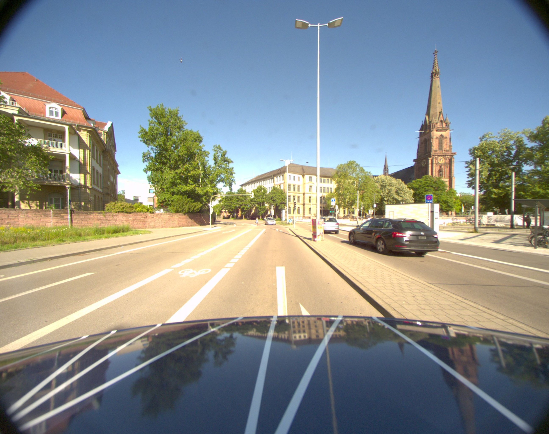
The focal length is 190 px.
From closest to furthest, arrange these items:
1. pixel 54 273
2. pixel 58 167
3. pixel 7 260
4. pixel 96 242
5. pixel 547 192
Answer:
pixel 54 273
pixel 7 260
pixel 96 242
pixel 58 167
pixel 547 192

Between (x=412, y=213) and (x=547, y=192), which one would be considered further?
(x=547, y=192)

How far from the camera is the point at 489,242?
512 inches

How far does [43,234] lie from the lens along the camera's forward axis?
12.1m

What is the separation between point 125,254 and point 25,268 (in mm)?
3066

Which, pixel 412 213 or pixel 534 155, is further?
pixel 534 155

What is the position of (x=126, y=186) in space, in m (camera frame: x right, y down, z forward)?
(-56.92, -12.44, 73.56)

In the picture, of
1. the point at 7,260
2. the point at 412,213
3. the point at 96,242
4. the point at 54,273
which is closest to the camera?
the point at 54,273

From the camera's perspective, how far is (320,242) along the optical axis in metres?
10.7

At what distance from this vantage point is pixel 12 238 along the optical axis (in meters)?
10.5

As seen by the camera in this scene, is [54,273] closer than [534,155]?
Yes

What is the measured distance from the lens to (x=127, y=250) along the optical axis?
10790 millimetres

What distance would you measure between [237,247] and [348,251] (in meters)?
5.93

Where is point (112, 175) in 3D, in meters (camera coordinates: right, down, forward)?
(-39.96, -10.69, 47.39)

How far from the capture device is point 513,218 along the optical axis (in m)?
29.6

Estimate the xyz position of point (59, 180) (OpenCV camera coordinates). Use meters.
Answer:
(-31.63, -5.62, 28.24)

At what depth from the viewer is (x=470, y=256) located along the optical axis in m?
8.44

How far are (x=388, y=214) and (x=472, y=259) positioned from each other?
503 inches

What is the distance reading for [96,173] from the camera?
34.1m

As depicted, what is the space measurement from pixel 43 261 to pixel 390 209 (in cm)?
2439

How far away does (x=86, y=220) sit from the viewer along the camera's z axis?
2105 cm

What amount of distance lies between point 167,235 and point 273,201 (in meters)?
50.2

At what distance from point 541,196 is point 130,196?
367 ft
